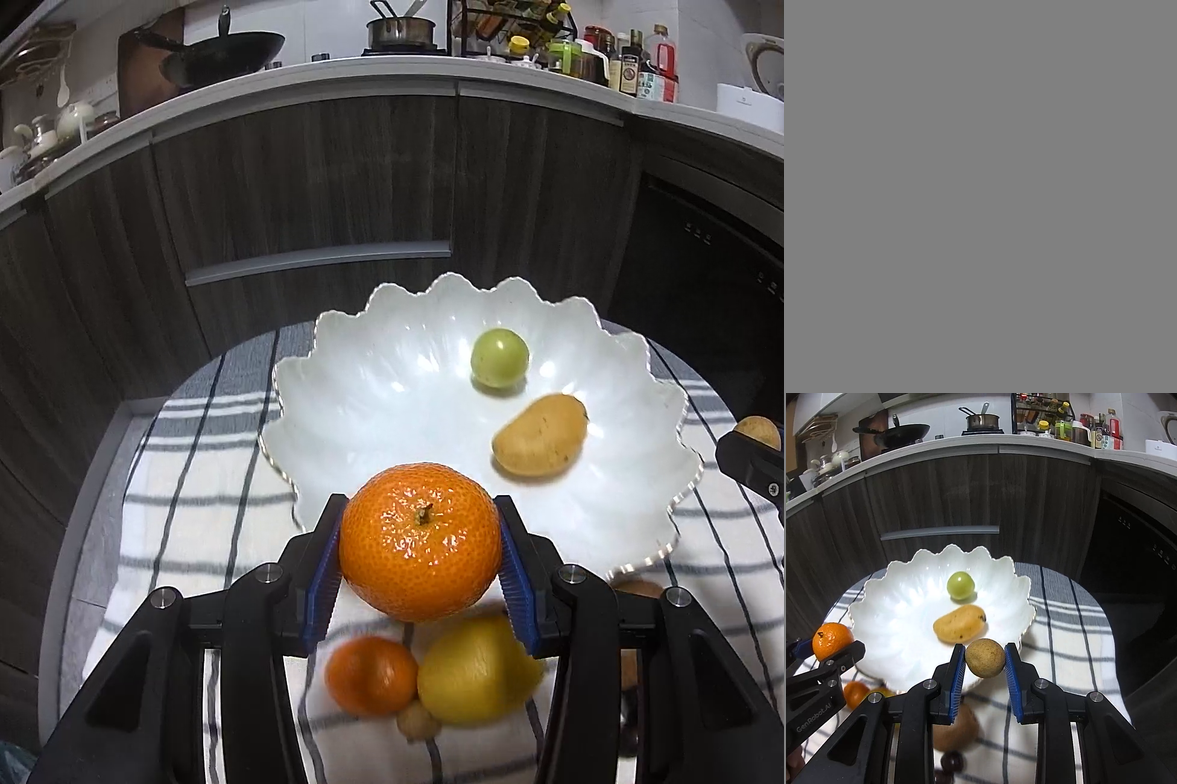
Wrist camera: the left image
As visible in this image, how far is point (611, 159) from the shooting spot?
56.6cm

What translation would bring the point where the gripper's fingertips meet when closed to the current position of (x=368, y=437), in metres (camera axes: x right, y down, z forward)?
(-0.027, -0.007, 0.146)

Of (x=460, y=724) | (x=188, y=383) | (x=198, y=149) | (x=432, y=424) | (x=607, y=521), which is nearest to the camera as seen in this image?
(x=460, y=724)

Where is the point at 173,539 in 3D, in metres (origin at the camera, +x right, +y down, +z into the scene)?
(-0.159, 0.103, 0.219)

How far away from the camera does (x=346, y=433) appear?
267mm

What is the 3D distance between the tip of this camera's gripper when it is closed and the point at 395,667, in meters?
0.086

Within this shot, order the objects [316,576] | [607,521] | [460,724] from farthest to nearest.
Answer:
[607,521] → [460,724] → [316,576]

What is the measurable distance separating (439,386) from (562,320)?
0.126 meters

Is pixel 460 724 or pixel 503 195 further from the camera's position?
pixel 503 195

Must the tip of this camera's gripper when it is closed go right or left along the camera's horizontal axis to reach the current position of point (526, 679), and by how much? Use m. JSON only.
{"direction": "right", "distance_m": 0.047}

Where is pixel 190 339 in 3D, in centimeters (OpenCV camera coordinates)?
(-50.0, -13.3, 82.3)

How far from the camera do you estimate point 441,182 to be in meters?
0.628

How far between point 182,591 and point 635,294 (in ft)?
2.931

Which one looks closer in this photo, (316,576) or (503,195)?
(316,576)

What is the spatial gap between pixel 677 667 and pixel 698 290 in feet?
2.268

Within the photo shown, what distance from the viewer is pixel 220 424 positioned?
300 mm

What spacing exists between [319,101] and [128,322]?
0.680 meters

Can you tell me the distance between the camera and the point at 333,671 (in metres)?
0.137

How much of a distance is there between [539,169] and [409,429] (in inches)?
25.01

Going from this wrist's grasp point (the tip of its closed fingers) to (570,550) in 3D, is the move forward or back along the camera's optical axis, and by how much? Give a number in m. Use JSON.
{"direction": "forward", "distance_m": 0.063}

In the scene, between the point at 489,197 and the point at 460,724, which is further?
the point at 489,197

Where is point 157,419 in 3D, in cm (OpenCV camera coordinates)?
(-22.9, 2.4, 30.9)

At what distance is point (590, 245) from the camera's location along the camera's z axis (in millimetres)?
713

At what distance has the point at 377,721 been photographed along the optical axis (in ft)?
0.446

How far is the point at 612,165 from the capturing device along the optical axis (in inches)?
22.62

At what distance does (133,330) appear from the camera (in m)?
0.777

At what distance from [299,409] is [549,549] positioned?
7.63 inches
